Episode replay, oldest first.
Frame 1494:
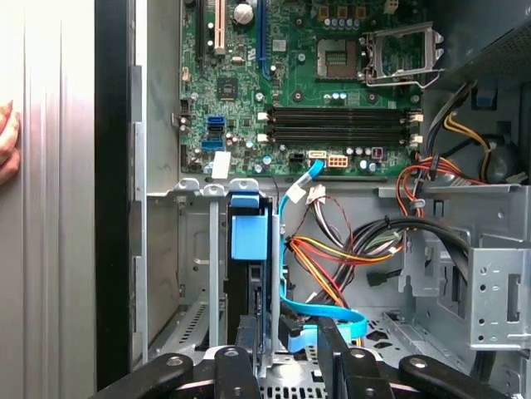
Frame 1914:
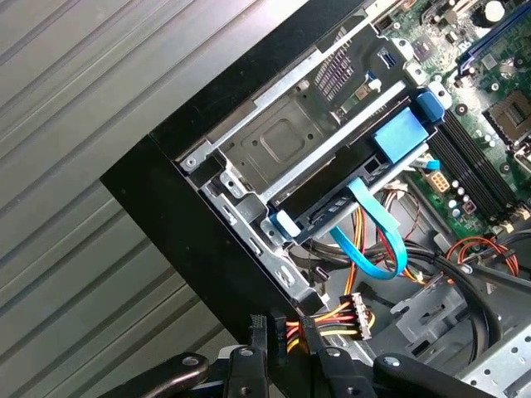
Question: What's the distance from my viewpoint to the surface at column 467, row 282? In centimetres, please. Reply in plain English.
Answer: From the look of it, the surface at column 467, row 282 is 26.7 cm from the camera.

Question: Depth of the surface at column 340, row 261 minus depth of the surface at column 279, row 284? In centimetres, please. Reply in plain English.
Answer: The range offset of the surface at column 340, row 261 beyond the surface at column 279, row 284 is 9.3 cm.

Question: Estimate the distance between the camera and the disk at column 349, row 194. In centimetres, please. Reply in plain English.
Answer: In this image, the depth of the disk at column 349, row 194 is roughly 18.6 cm.

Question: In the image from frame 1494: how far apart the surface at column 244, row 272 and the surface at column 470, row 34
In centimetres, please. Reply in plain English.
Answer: Measured point to point, the surface at column 244, row 272 and the surface at column 470, row 34 are 26.1 cm apart.

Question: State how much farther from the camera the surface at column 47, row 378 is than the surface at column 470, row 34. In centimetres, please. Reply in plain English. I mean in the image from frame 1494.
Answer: Subtracting the depth of the surface at column 470, row 34 from that of the surface at column 47, row 378 gives 10.0 cm.

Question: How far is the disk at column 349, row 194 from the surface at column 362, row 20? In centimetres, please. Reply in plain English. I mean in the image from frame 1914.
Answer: The vector from the disk at column 349, row 194 to the surface at column 362, row 20 has a length of 9.3 cm.

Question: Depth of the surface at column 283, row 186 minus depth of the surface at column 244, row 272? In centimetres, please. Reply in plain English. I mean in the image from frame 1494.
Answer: Seen from the camera, the surface at column 283, row 186 lies further off than the surface at column 244, row 272 by about 13.9 cm.

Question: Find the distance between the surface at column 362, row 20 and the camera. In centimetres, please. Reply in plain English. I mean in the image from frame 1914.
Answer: The camera sees the surface at column 362, row 20 at a depth of 17.3 cm.

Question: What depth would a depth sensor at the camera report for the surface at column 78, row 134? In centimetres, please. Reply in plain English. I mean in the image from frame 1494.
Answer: The depth of the surface at column 78, row 134 is 35.4 cm.

